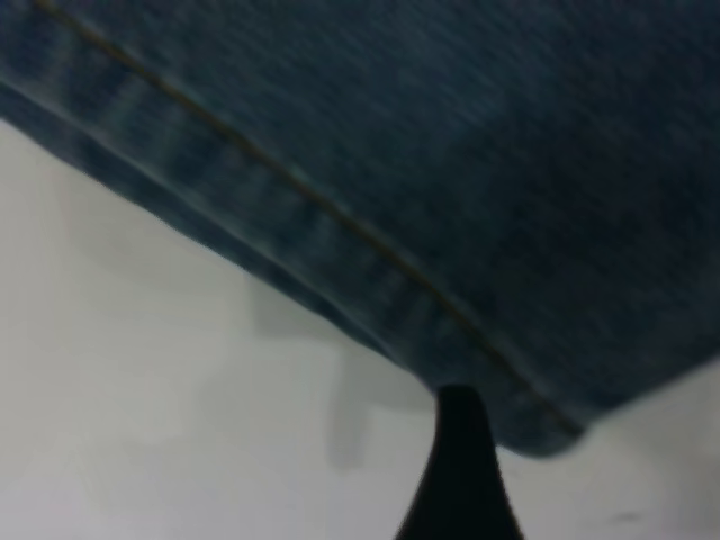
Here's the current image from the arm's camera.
At what distance from the camera does point 159,269 appear? Answer: It's 14.2cm away.
Depth to point 671,483, please. Answer: It's 15.6cm away.
Find out if point 673,468 is farther than 9.2cm from the camera Answer: Yes.
How far into the scene is point 569,514, counting from the camera? Answer: Roughly 16.4cm.
Estimate the true distance between point 671,483 and point 282,330. Answer: Roughly 9.4cm.
Estimate the distance from the camera to point 259,365. Answer: 14.9cm, roughly.
Work out how far point 692,402 is from the camera's viewpoint. Answer: 14.8cm, roughly.
Checking: how far is point 282,330 from my camera right now? Answer: I'd estimate 14.6cm.
